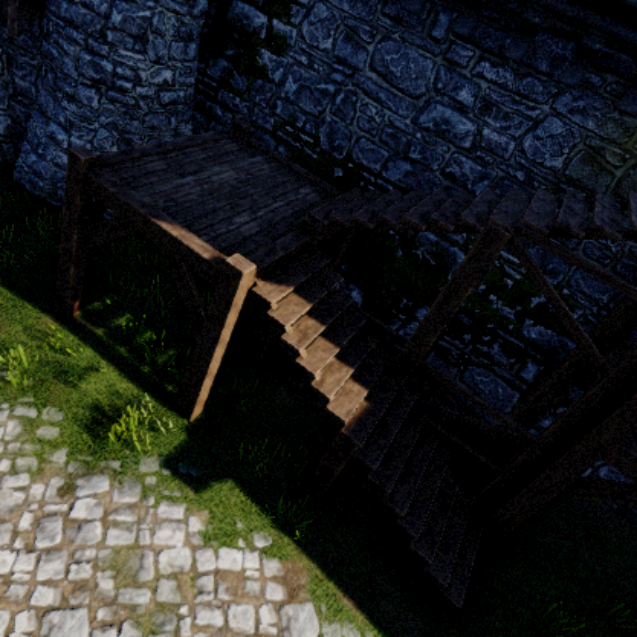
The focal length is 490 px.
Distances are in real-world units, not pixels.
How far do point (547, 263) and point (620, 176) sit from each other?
1924 mm

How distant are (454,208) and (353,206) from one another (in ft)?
5.24

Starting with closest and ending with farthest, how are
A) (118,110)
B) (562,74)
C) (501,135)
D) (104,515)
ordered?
(104,515) < (562,74) < (501,135) < (118,110)

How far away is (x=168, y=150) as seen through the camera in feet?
26.6

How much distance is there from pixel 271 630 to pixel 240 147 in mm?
7881

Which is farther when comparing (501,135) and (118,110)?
(118,110)

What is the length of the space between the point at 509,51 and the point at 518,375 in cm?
642

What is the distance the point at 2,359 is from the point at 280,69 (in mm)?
7939

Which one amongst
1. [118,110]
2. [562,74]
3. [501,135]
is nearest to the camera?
[562,74]

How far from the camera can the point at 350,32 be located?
933 centimetres

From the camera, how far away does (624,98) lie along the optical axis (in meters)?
7.81

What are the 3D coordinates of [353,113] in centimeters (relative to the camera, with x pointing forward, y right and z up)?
(1001, 72, 434)

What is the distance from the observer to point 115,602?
234 inches

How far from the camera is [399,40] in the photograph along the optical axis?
29.5 feet

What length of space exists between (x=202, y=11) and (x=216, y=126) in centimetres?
262

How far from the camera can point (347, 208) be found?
308 inches

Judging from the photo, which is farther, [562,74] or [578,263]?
[562,74]

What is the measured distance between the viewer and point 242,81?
10854 mm

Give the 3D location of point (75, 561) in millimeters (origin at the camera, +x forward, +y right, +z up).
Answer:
(6074, -2995, -2945)

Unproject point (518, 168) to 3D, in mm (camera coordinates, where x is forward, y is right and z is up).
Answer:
(9092, 3676, 2814)

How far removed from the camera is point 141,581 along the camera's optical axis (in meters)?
6.17

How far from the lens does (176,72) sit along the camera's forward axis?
9.75 metres
